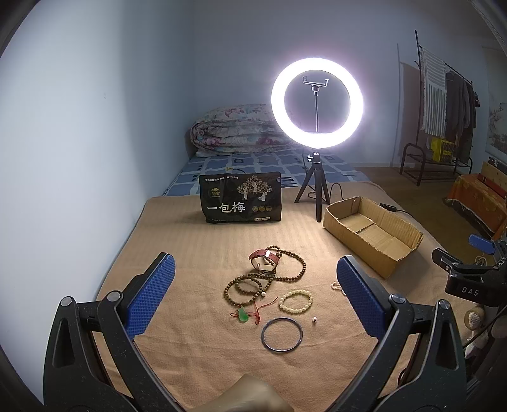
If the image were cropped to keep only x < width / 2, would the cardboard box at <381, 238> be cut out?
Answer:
Yes
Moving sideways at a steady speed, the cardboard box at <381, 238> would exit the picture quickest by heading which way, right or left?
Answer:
Right
